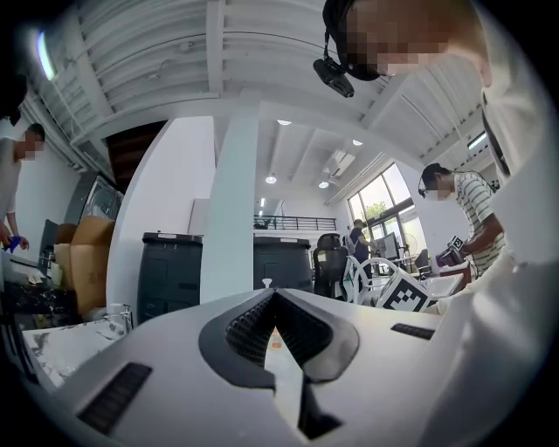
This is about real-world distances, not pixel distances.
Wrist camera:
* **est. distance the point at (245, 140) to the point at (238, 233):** 0.61 meters
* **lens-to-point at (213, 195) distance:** 0.60 meters
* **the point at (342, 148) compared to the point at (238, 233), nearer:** the point at (238, 233)
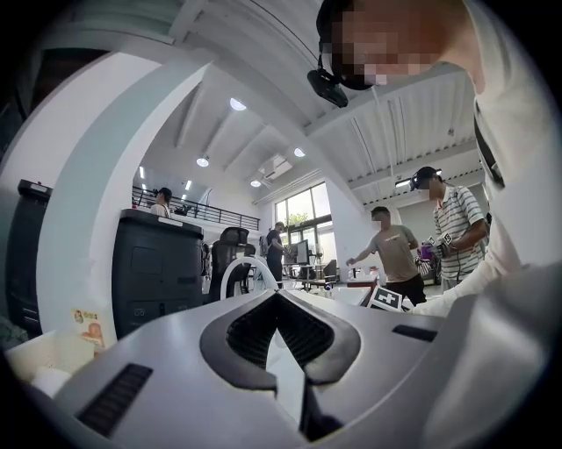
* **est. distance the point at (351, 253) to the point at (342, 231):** 0.97 meters
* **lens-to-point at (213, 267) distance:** 1.07 meters
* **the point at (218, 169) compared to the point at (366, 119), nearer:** the point at (366, 119)
